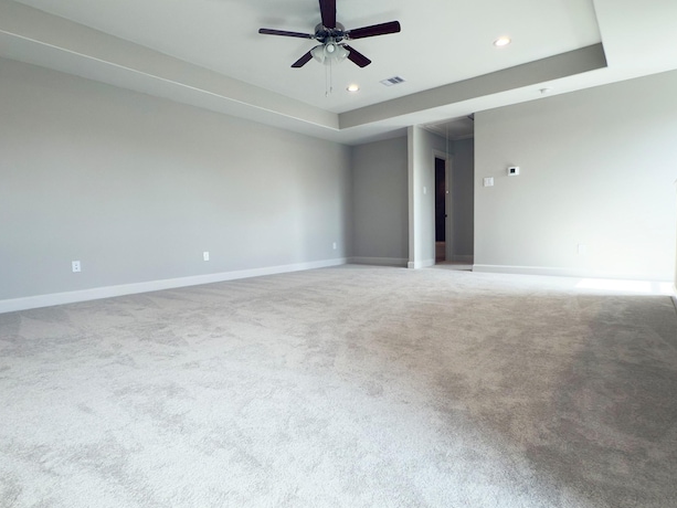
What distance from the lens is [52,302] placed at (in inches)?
147

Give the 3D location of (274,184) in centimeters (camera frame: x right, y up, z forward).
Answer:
(-107, 115, 609)

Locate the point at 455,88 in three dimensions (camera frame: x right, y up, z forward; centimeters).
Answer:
(158, 223, 498)

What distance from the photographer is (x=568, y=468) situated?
3.59 ft

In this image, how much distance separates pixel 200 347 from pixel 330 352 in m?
0.84

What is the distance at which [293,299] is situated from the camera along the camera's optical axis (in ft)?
12.3

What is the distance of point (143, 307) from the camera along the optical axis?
3539 mm

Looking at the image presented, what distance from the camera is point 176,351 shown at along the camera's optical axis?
2220mm

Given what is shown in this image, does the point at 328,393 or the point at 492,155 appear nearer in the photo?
the point at 328,393

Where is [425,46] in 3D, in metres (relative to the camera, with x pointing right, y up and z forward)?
(0.93, 2.21, 3.94)

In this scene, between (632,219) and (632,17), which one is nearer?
(632,17)

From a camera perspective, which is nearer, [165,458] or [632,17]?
[165,458]

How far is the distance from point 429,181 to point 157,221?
4.63 m

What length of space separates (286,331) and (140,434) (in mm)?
1332

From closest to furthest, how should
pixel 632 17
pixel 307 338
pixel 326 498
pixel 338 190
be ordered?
pixel 326 498, pixel 307 338, pixel 632 17, pixel 338 190

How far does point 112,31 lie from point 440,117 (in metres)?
4.38

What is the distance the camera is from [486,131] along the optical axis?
555 centimetres

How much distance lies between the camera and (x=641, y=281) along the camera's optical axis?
4.48m

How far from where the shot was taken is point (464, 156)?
7.47 m

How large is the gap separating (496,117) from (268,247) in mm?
4010

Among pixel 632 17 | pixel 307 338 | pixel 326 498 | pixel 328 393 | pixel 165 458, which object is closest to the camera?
pixel 326 498

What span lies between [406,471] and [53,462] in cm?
112

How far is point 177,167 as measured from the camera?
4.81 m
